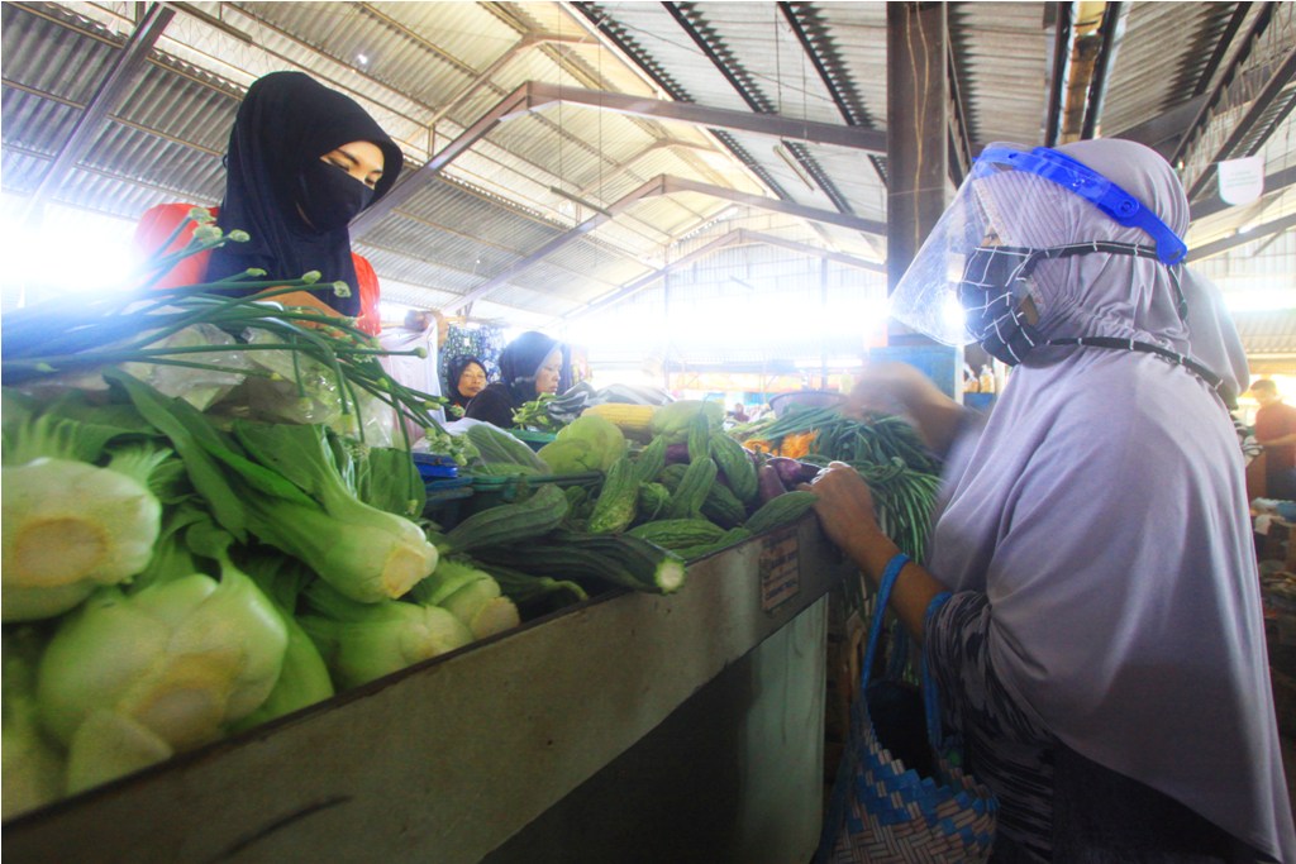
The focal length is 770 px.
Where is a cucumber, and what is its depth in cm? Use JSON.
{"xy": [594, 559], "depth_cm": 74.6}
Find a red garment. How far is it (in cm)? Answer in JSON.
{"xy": [198, 263], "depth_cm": 127.6}
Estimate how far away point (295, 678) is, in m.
0.54
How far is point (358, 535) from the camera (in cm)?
58.5
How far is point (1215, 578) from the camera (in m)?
0.86
